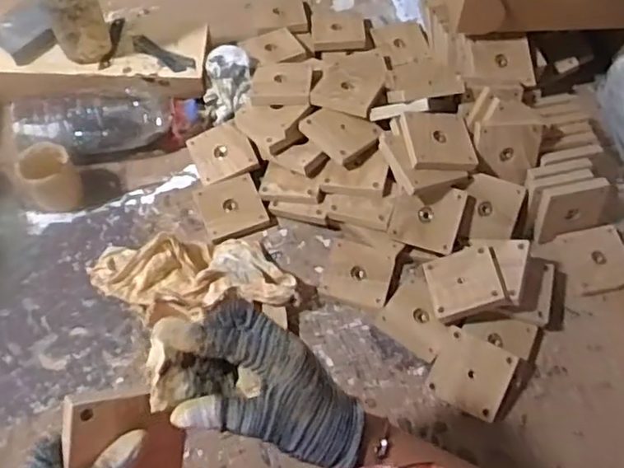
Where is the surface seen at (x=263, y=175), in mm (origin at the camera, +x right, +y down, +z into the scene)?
(-66, -81, 831)

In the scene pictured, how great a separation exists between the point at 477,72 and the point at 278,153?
29.5 cm

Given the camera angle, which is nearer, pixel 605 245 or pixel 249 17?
pixel 605 245

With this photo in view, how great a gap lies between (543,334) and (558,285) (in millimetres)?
80

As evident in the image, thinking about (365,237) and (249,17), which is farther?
(249,17)

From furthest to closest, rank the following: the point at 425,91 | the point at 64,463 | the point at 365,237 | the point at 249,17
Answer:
the point at 249,17 → the point at 425,91 → the point at 365,237 → the point at 64,463

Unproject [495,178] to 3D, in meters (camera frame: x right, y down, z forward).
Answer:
(0.234, -0.071, 0.769)

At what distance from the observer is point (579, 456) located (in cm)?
68.4

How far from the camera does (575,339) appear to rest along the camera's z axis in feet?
2.47

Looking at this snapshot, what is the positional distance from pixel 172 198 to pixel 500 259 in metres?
0.44

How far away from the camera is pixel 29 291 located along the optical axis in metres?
0.75

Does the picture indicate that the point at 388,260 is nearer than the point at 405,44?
Yes

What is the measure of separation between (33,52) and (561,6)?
0.74 metres

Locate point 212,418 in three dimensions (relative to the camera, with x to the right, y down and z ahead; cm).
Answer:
(-6.6, 12.2, 40.1)

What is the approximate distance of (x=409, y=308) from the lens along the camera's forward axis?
742 millimetres

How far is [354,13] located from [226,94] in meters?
0.28

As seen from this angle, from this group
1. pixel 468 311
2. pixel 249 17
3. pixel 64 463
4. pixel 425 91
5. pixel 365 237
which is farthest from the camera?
pixel 249 17

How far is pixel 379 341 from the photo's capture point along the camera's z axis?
732mm

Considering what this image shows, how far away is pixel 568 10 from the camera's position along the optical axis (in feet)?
2.81

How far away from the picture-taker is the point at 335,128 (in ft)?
2.64

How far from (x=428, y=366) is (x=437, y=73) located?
428 millimetres

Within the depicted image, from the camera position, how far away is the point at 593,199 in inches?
30.85

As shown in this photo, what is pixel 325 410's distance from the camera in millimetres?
411
